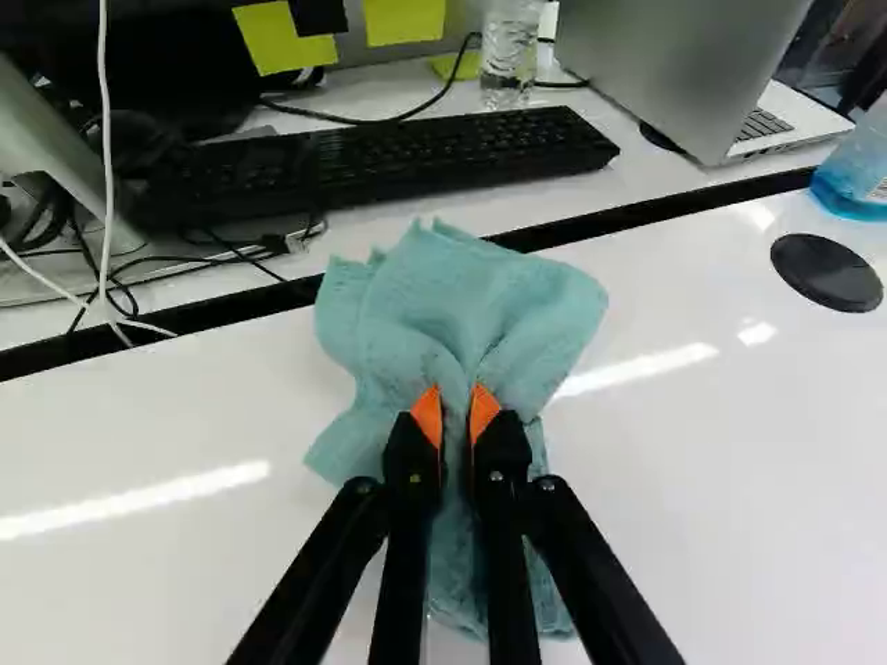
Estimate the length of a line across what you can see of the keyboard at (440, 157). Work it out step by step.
Physical size: about 43.2 cm
Endpoints: (144, 193), (607, 138)
Apparent size = sqrt((607 - 144)^2 + (193 - 138)^2) = 466 px
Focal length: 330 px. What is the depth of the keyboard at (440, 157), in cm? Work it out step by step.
Depth = focal length * physical size / apparent size = 330 * 43.2 / 466 = 30.6 cm
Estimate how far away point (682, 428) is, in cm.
20.6
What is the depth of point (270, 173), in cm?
29.8
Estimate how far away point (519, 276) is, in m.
0.199
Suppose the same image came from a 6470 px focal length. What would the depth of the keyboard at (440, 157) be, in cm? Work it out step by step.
Depth = focal length * physical size / apparent size = 6470 * 43.2 / 466 = 599.8 cm
